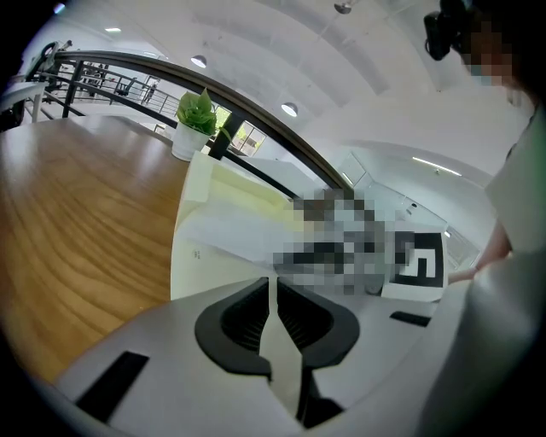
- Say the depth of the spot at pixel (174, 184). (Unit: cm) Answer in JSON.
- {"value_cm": 21.9}
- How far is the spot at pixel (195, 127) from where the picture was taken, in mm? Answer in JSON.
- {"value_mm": 266}
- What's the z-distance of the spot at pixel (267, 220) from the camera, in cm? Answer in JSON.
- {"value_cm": 33.7}
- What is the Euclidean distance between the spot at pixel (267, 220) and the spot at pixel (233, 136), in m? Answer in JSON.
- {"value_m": 0.402}
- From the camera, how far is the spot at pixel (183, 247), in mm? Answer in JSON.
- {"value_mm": 142}
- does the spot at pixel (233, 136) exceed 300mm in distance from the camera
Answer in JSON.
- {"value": true}
